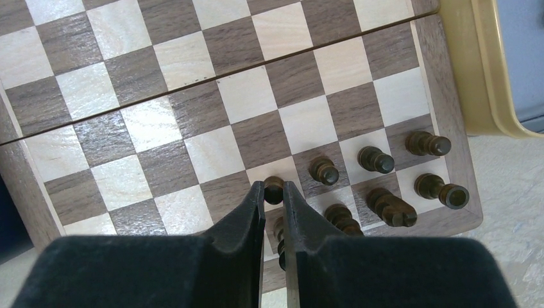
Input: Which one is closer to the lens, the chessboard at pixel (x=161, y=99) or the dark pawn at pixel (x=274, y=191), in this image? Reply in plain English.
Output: That would be the dark pawn.
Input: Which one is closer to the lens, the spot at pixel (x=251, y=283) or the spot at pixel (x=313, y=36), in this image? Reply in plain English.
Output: That would be the spot at pixel (x=251, y=283).
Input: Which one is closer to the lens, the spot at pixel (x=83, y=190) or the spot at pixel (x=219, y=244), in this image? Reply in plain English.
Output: That would be the spot at pixel (x=219, y=244).
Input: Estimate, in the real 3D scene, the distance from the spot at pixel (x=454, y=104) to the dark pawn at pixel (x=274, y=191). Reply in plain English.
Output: My estimate is 13.0 centimetres.
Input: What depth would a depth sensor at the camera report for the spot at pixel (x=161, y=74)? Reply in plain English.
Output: Depth: 16.7 centimetres.
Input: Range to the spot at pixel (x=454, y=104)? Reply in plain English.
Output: About 17.6 centimetres.
